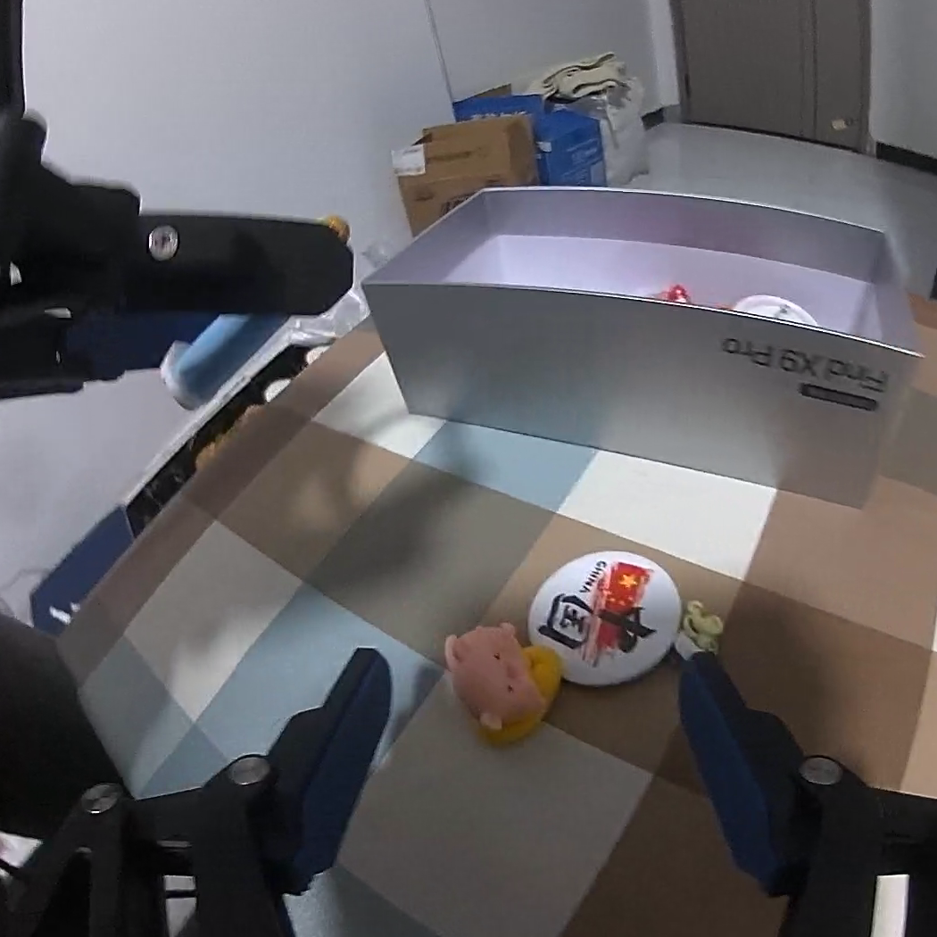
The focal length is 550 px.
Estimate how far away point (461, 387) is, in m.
0.198
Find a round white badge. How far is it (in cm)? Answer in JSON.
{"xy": [609, 611], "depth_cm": 14.6}
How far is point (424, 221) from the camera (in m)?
1.039
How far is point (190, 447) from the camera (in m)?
0.858
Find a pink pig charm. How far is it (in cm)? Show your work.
Position in the image: (490, 675)
Endpoints: (457, 694), (529, 660)
Size in the image = √((529 - 457)² + (694 - 660)²) = 80 px
Real size ≈ 1.9 cm
Distance = focal length × real size / size in the image = 550 × 1.9 / 80 = 13.1 cm
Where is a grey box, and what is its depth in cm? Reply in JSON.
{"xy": [515, 317], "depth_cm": 16.3}
